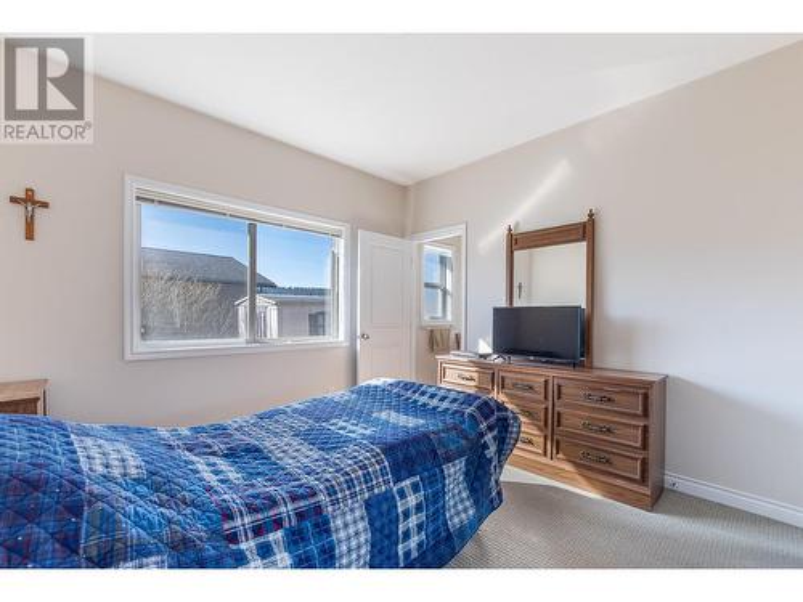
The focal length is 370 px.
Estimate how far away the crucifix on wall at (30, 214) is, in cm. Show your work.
Edge pixels: (14, 195), (34, 241)
Real span ≈ 30.2 cm
Span in the image = √((34 - 14)² + (241 - 195)²) = 50 px
Depth = focal length · real span / span in the image = 370 · 30.2 / 50 = 223.5 cm
